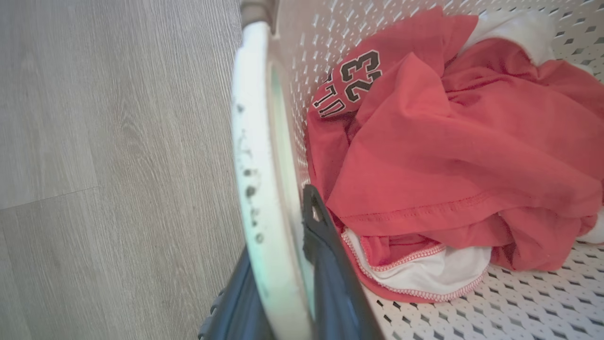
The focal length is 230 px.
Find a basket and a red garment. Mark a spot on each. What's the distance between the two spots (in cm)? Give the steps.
Basket: pixel (527, 305), depth ≈ 14.3 cm
Red garment: pixel (460, 165), depth ≈ 13.6 cm
Gap across the image ≈ 10.8 cm
Depth gap = 14.3 − 13.6 = 0.7 cm
Straight-line distance = √(gap across the image² + depth gap²) = √(10.8² + 0.7²) = 10.8 cm
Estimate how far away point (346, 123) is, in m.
0.178
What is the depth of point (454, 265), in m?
0.159
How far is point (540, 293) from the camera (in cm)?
14.8
